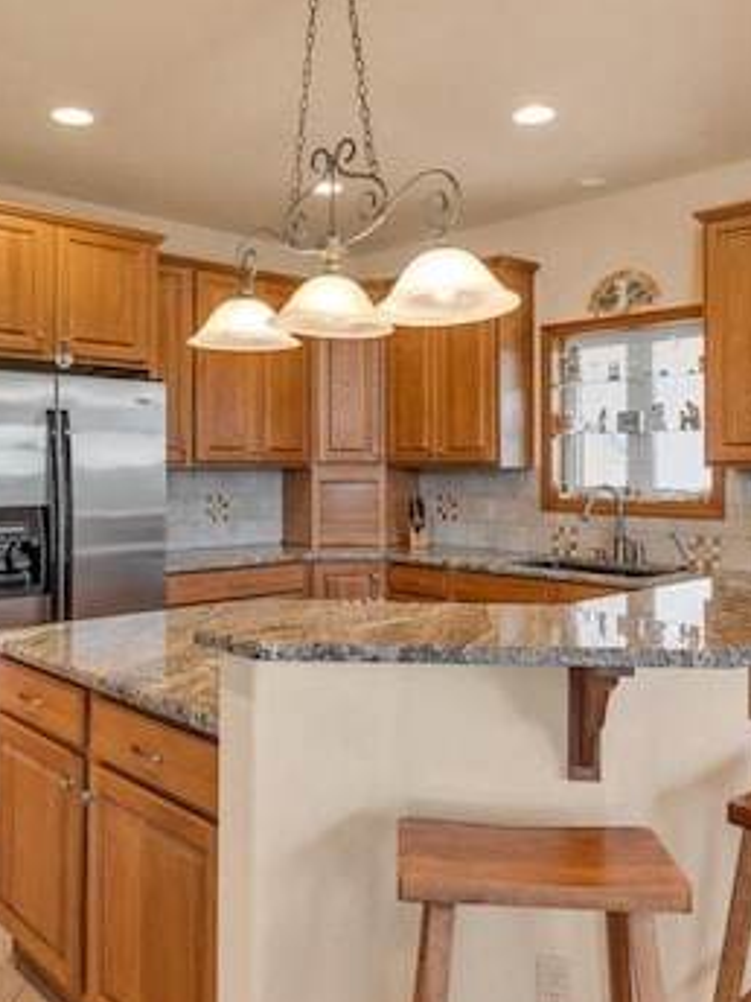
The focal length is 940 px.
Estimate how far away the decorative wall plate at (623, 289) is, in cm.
452.0
